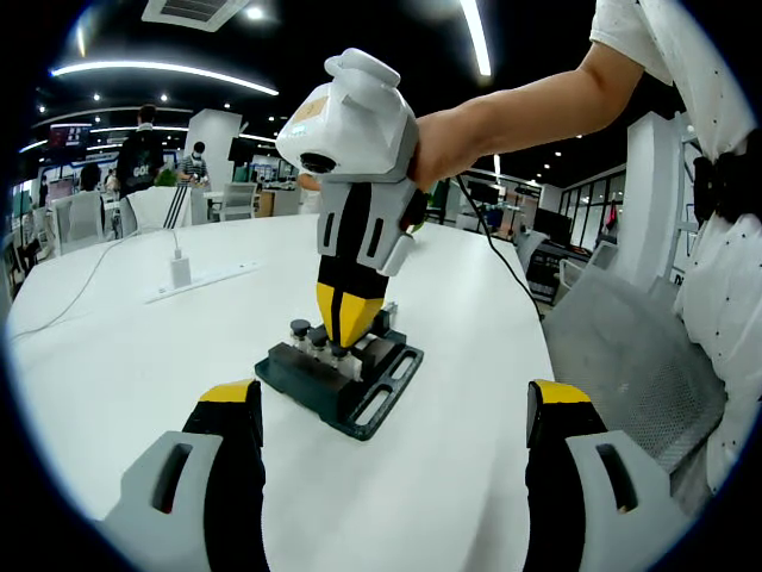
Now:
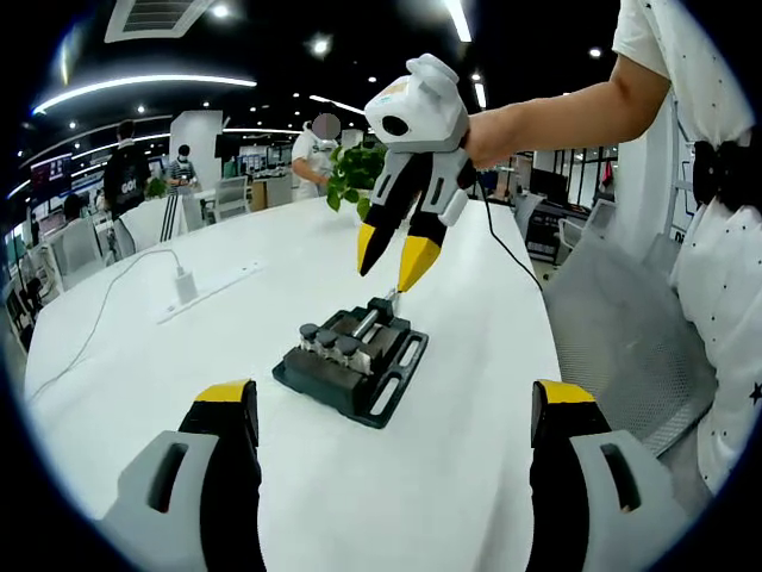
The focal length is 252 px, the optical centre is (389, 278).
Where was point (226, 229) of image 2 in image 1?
[229, 227]
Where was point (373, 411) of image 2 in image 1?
[358, 421]
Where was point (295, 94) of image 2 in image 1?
hidden
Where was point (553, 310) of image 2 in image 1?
[550, 340]
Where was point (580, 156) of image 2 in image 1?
[586, 199]
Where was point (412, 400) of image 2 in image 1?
[402, 415]
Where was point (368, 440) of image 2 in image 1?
[351, 449]
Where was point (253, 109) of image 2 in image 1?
[271, 118]
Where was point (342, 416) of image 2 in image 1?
[323, 422]
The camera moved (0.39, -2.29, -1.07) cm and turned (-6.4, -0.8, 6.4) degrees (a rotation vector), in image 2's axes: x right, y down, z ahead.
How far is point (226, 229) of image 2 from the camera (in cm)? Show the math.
Same point in image 1: (229, 227)
Lens distortion: too large to triangulate
Depth ≈ 81.4 cm
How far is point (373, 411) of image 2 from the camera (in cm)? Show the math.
Same point in image 1: (358, 421)
Lens distortion: too large to triangulate
Depth ≈ 21.6 cm
